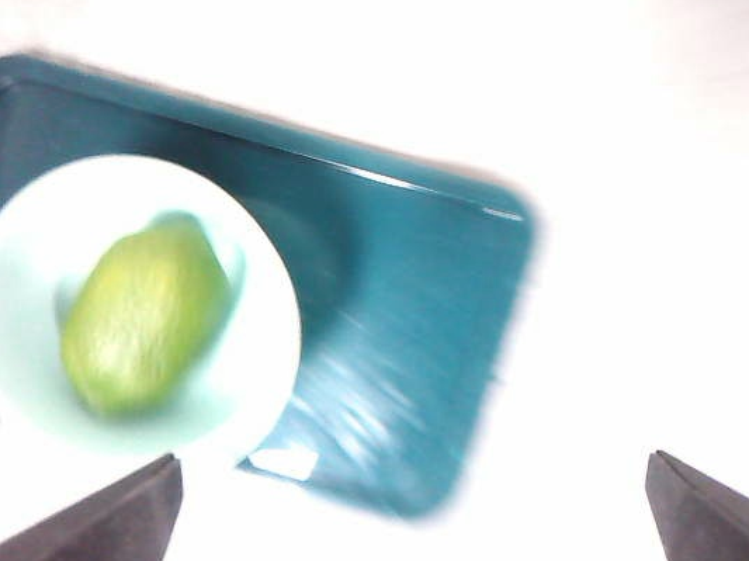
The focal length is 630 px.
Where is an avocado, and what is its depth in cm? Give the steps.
Position in the image: (144, 319)
Edge pixels: (79, 398), (205, 236)
Apparent span = sqrt((205 - 79)^2 + (398 - 236)^2) = 205 px
True span: about 7.9 cm
Depth = focal length * true span / apparent span = 630 * 7.9 / 205 = 24.3 cm
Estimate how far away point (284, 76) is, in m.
0.275
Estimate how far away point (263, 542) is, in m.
0.299
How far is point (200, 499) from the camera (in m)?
0.298
